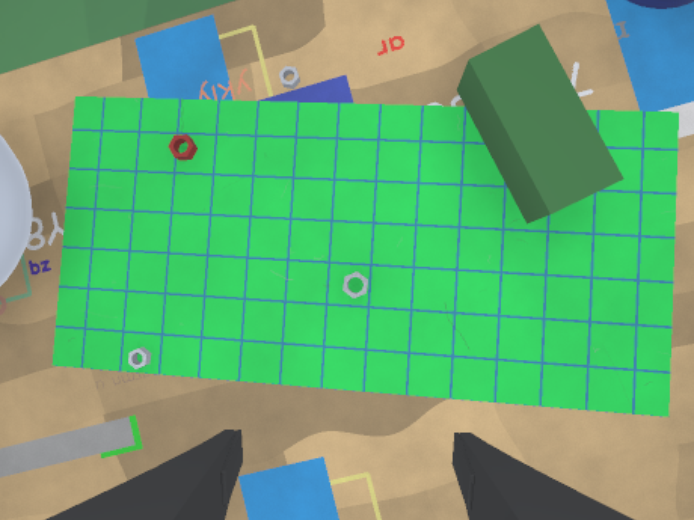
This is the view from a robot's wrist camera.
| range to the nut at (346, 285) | 0.298m. |
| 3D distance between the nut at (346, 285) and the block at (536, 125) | 0.152m. |
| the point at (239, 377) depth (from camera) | 0.310m. |
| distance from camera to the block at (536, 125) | 0.260m. |
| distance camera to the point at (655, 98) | 0.297m. |
